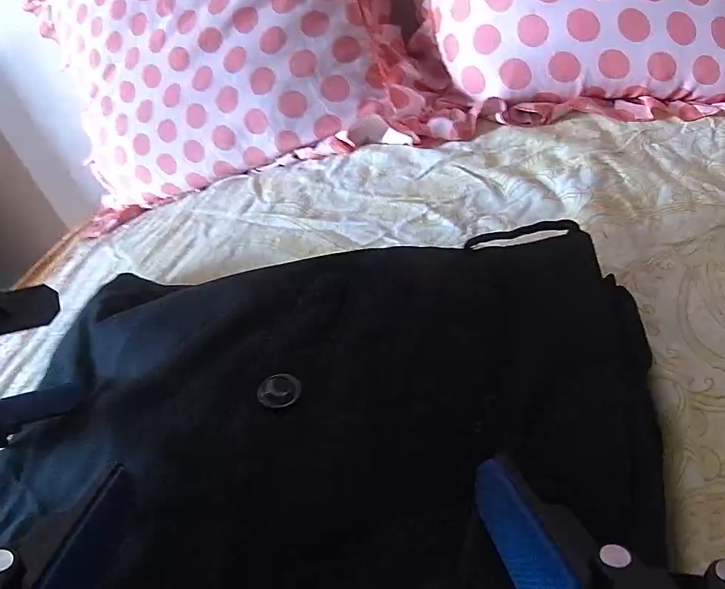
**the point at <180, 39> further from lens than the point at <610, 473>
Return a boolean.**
True

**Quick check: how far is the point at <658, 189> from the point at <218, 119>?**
Estimated: 408 millimeters.

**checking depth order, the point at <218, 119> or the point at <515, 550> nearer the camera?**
It's the point at <515, 550>.

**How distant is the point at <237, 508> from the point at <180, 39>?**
Roughly 470 millimeters in a straight line.

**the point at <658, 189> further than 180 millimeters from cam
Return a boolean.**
True

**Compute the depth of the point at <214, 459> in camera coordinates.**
It's 143 millimeters away.

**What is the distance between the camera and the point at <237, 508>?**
Somewhere near 129 millimeters.

